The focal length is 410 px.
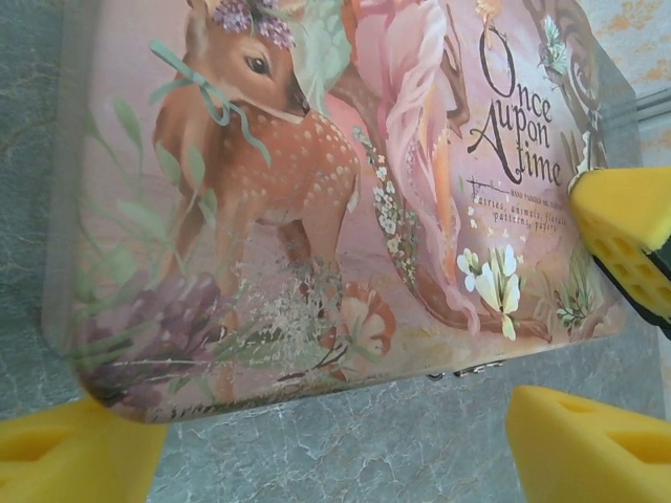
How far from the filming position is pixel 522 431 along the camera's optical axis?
3.42 inches

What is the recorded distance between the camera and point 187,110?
0.241ft

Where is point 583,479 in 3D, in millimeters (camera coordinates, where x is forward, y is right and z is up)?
(67, 42, -37)

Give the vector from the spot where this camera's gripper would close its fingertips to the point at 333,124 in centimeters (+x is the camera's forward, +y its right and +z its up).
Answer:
(0.2, 0.0, 6.4)

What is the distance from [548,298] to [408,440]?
112 mm

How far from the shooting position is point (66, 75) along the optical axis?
138 mm

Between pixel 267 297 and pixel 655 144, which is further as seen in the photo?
pixel 655 144

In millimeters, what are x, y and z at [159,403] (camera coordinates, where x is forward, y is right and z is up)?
(65, -27, -24)

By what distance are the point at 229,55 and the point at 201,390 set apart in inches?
2.46

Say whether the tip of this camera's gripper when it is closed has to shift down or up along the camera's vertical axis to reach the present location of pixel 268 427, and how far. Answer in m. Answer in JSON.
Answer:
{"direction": "down", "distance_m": 0.037}

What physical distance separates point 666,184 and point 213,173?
0.526ft

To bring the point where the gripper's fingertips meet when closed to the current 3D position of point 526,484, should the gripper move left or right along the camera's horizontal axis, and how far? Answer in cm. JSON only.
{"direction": "right", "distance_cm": 4.0}

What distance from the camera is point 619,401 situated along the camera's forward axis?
0.42 m

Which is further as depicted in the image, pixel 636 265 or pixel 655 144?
pixel 655 144

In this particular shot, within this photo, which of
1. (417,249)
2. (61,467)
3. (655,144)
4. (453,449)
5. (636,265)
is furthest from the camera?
(655,144)

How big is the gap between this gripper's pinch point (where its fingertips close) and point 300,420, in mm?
95

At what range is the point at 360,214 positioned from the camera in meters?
0.10

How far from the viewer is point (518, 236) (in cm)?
14.8

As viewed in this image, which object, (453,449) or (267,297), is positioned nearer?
(267,297)

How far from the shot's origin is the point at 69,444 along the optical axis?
0.213ft

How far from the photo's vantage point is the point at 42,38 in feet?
0.44

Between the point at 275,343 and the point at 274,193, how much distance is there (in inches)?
1.16

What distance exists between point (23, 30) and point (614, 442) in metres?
0.19

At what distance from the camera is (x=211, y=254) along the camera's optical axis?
73 millimetres

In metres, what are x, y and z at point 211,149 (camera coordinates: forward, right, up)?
(0.075, -0.022, 0.019)

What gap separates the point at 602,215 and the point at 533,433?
112 millimetres

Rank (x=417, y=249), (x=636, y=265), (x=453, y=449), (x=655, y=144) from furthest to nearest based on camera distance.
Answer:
(x=655, y=144)
(x=453, y=449)
(x=636, y=265)
(x=417, y=249)
